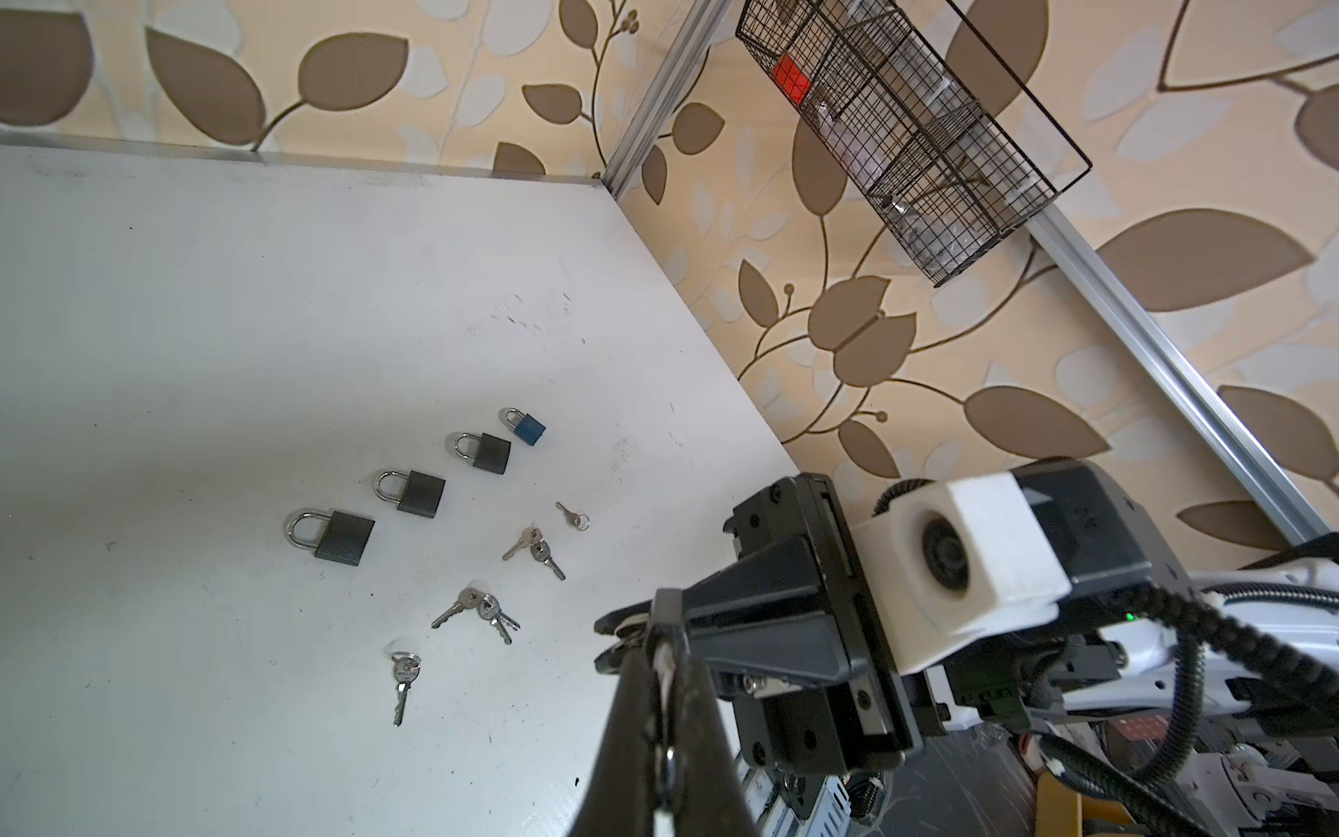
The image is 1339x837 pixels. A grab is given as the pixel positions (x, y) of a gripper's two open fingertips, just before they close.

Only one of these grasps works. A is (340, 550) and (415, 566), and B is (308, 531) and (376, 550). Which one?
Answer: B

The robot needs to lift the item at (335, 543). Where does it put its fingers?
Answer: [[303, 532], [380, 548]]

